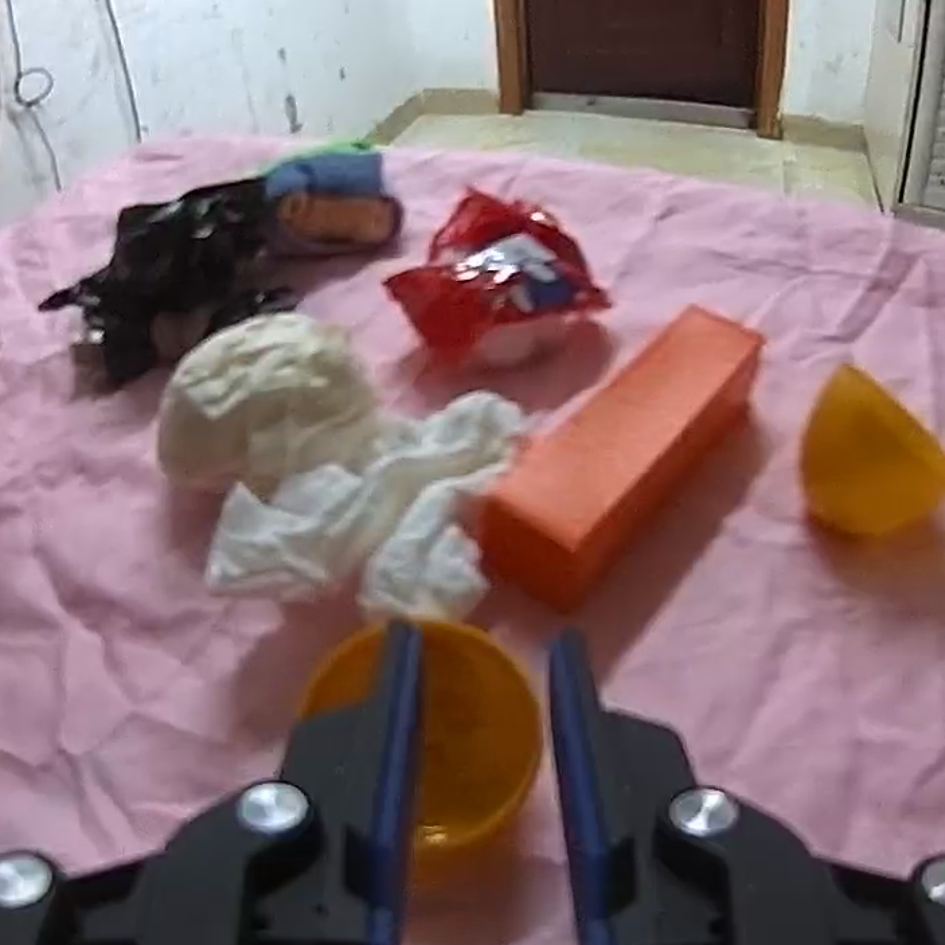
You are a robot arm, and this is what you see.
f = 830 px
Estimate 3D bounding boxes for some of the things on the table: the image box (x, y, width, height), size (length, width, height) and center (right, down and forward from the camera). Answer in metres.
- white crumpled tissue: [159, 315, 365, 303], [0.083, 0.067, 0.037], [-0.034, 0.003, 0.181] m

